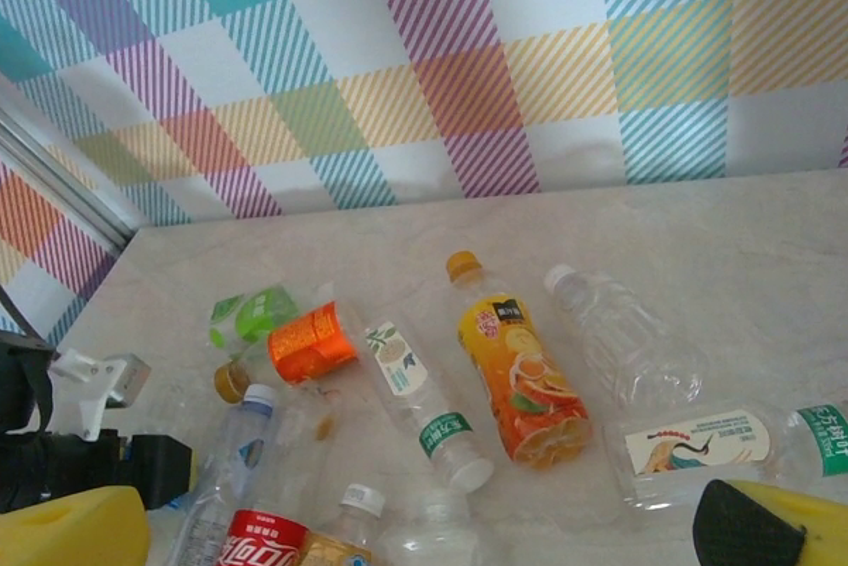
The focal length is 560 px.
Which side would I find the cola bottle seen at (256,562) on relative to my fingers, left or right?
left
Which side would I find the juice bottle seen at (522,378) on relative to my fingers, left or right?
right
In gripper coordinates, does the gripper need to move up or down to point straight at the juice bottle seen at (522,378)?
down
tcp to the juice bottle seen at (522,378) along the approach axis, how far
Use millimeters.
about 264 mm
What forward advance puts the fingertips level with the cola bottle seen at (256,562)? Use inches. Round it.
about 8 in
